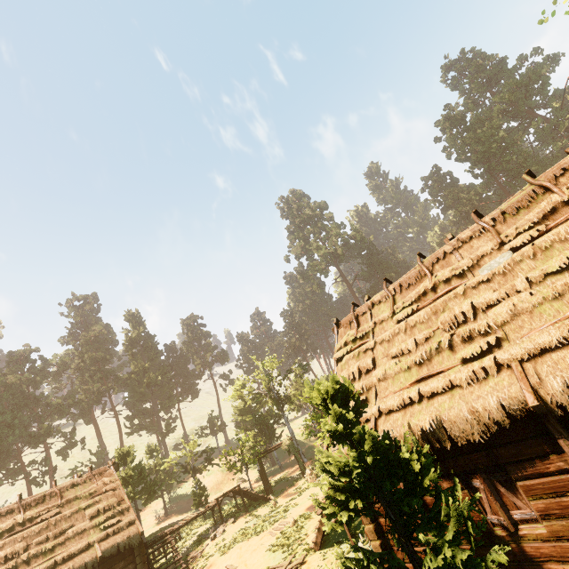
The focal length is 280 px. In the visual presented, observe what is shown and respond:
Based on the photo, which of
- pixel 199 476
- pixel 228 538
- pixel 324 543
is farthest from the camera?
pixel 199 476

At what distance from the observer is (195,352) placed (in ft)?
217

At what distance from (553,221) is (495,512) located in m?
7.28

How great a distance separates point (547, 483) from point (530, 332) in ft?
9.92

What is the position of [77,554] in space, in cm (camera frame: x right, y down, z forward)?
(-1097, 1432, 1510)

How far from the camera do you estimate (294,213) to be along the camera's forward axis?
73875 mm

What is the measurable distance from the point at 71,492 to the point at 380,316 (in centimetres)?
2263

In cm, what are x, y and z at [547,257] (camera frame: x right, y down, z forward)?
(647, -67, 701)

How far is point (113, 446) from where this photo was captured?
73875 millimetres

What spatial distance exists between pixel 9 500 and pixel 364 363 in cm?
8041

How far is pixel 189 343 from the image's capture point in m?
66.4

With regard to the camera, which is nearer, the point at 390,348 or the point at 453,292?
the point at 453,292

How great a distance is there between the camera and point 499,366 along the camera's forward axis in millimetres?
6484

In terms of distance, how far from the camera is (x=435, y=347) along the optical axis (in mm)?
8055

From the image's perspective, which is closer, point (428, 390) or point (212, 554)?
point (428, 390)

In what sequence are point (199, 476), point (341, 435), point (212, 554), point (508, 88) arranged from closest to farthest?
point (341, 435)
point (212, 554)
point (199, 476)
point (508, 88)

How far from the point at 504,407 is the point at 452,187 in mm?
69772

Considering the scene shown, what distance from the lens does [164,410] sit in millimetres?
54156

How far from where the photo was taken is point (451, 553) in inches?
176

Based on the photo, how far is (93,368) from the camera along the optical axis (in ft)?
165

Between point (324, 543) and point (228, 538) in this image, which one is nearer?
point (324, 543)

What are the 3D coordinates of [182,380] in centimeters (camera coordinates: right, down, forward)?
(-2252, 2134, 6294)

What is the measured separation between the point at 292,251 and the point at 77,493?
56.1 metres
